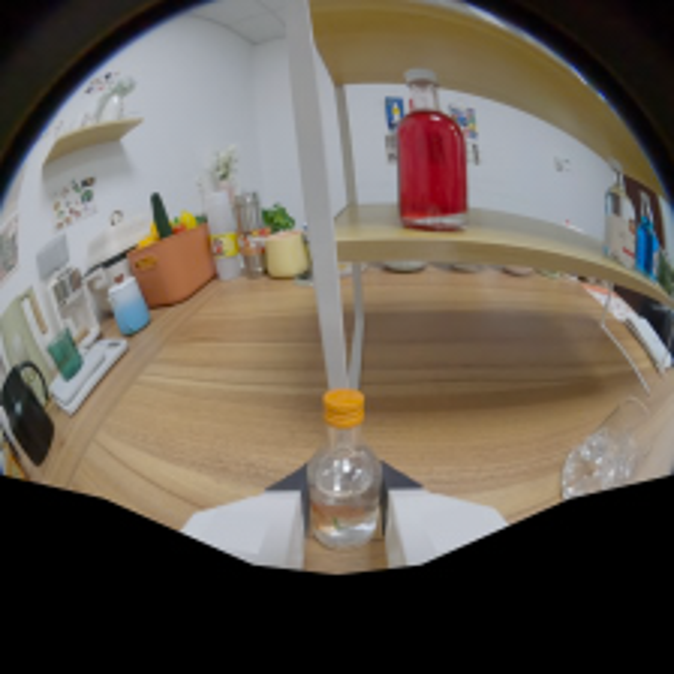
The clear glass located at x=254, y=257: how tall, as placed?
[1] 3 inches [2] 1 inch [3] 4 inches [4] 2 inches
1

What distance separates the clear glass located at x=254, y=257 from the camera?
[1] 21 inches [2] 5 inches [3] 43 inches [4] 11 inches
1

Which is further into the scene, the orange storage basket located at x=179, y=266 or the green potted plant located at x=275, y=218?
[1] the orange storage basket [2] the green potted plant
2

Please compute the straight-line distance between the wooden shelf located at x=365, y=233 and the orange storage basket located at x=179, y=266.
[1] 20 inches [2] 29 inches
1

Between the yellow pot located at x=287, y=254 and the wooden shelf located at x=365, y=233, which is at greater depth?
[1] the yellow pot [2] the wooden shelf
1

